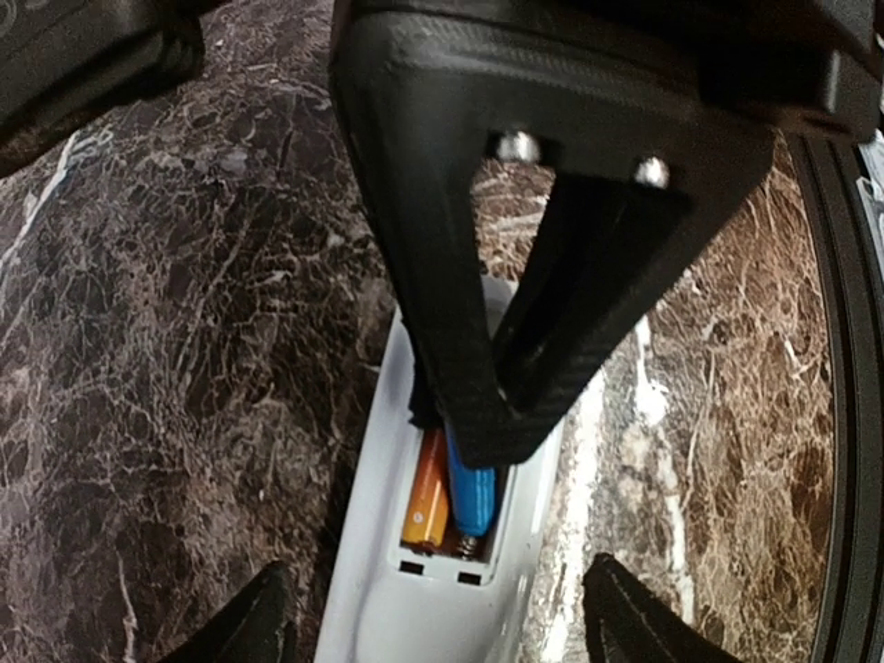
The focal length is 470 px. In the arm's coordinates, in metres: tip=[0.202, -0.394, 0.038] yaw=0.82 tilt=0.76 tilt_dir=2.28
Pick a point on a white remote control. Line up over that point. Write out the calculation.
White remote control: at (416, 608)
Going straight down, the gripper lands at: (439, 580)
Error right in the image ≈ -0.006 m
Error up in the image ≈ -0.007 m
Image right, in the arm's axes = (cos(yaw), sin(yaw)) = (cos(0.82), sin(0.82)) = (0.682, 0.731)
Image up, in the arm's axes = (-sin(yaw), cos(yaw)) = (-0.731, 0.682)
Move = error right × image right + error up × image up = -0.006 × (0.682, 0.731) + (-0.007) × (-0.731, 0.682) = (0.001, -0.009) m
Goal = tip + move = (0.202, -0.394) + (0.001, -0.009) = (0.203, -0.403) m
Length of the move = √(0.001² + (-0.009)²) = 0.009 m
Lined up to begin with (within 0.02 m)? 0.009 < 0.02, so yes
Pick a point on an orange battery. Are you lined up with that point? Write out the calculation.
Orange battery: at (426, 502)
Going straight down, the gripper lands at: (439, 580)
Error right in the image ≈ -0.004 m
Error up in the image ≈ 0.019 m
Image right, in the arm's axes = (cos(yaw), sin(yaw)) = (cos(0.82), sin(0.82)) = (0.682, 0.731)
Image up, in the arm's axes = (-sin(yaw), cos(yaw)) = (-0.731, 0.682)
Move = error right × image right + error up × image up = -0.004 × (0.682, 0.731) + 0.019 × (-0.731, 0.682) = (-0.017, 0.010) m
Goal = tip + move = (0.202, -0.394) + (-0.017, 0.010) = (0.185, -0.384) m
Length of the move = √((-0.017)² + 0.010²) = 0.01972 m
Lined up (within 0.02 m)? 0.01972 < 0.02, so yes
